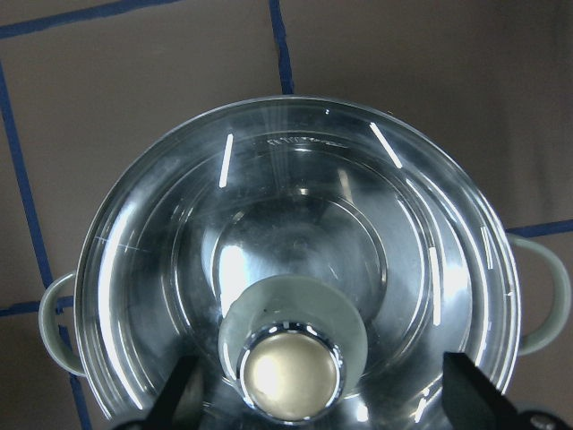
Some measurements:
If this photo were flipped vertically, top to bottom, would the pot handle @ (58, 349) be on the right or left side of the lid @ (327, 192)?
Left.
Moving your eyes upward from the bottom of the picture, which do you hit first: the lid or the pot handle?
The pot handle.
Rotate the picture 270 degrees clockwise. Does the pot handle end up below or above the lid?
Below.
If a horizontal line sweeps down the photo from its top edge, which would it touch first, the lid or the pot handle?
The lid.
